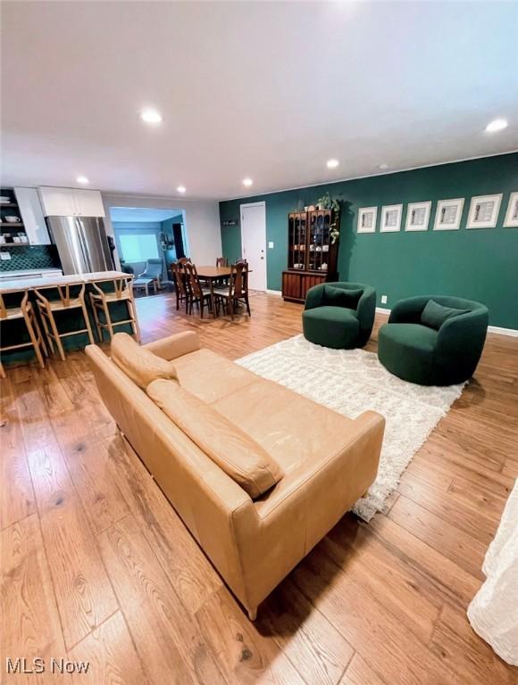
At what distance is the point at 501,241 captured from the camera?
3.90 m

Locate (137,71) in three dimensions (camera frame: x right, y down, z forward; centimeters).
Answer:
(-76, -169, 170)

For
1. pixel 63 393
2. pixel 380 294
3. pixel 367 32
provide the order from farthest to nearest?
pixel 380 294, pixel 63 393, pixel 367 32

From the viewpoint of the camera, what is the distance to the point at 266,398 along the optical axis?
1.82 metres

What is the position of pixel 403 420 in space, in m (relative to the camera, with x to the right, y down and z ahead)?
(1.19, 0.64, 2.25)

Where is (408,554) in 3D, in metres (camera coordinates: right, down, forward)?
(0.74, 1.05, 1.35)

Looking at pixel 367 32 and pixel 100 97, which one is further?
pixel 100 97

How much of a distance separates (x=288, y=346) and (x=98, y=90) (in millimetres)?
3013

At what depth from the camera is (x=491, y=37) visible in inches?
58.0

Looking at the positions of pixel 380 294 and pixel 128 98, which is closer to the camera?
pixel 128 98

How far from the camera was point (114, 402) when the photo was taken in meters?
1.73

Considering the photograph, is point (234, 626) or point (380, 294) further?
point (380, 294)

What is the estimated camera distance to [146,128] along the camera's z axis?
8.39 feet

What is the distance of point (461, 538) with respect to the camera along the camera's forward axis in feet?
4.65

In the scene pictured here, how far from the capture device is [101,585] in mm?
1260

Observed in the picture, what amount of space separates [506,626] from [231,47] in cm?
289

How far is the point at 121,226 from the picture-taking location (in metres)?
9.90

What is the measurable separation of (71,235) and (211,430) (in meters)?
6.03

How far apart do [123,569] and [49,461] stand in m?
1.11

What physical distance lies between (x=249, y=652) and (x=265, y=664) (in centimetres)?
7

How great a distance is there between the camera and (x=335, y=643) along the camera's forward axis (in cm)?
105

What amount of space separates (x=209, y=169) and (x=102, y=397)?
3.72 meters

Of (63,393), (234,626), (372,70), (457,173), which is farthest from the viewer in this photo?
(457,173)
